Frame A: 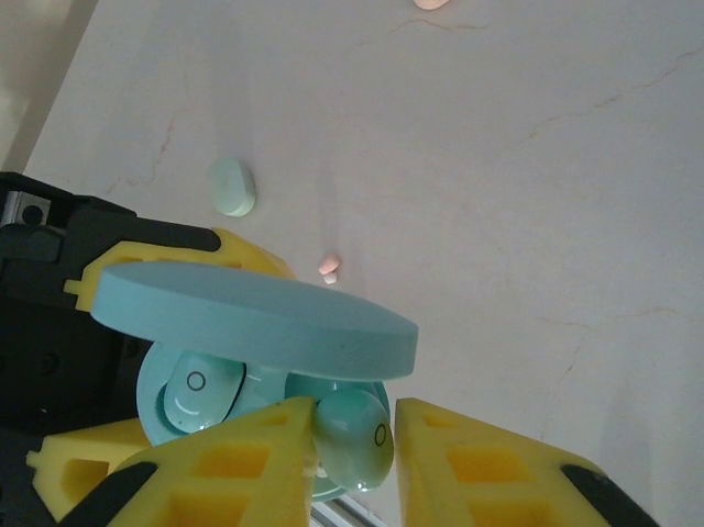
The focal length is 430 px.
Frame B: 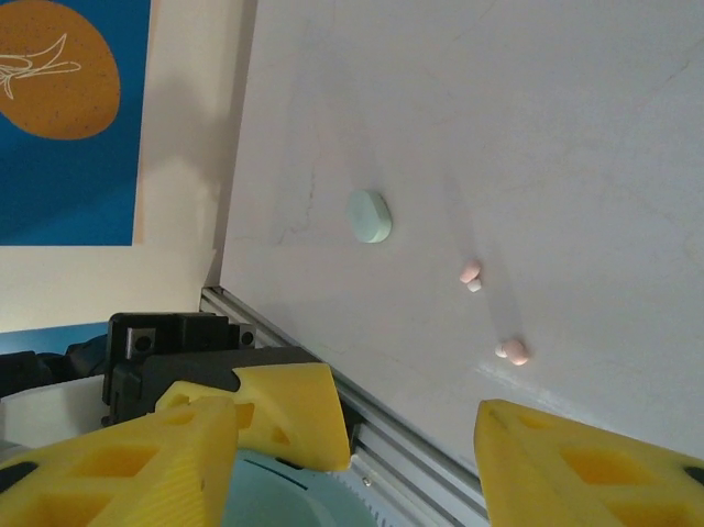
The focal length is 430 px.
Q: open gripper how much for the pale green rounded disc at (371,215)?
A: around 43 millimetres
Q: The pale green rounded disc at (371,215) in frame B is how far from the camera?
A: around 445 millimetres
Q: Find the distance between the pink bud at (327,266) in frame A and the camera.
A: around 394 millimetres
